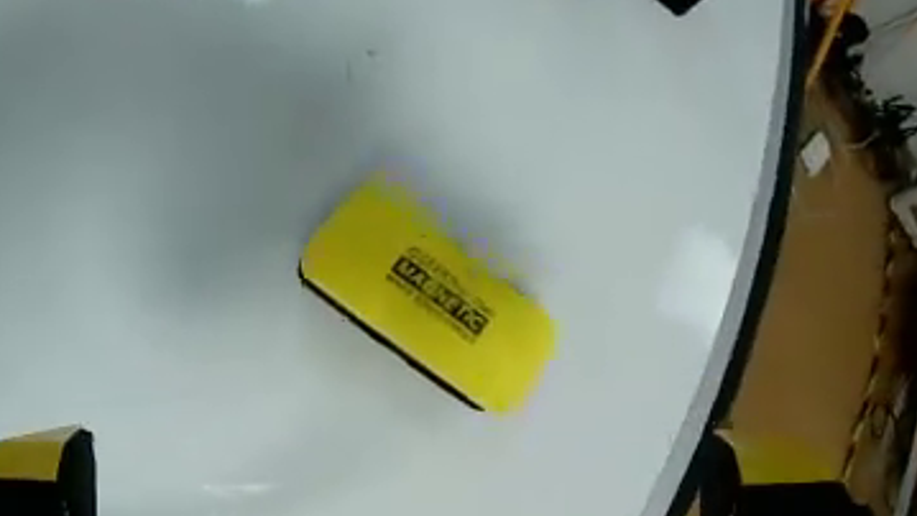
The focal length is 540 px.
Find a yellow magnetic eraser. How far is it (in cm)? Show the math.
Pixel: (381, 261)
Endpoints: (331, 216), (535, 377)
Apparent span = sqrt((535 - 331)**2 + (377 - 216)**2) = 260 px
Real span ~ 10.9 cm
Depth = focal length * real span / apparent span = 540 * 10.9 / 260 = 22.6 cm
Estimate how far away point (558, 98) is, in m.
0.295
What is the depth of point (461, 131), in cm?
27.1
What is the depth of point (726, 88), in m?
0.343
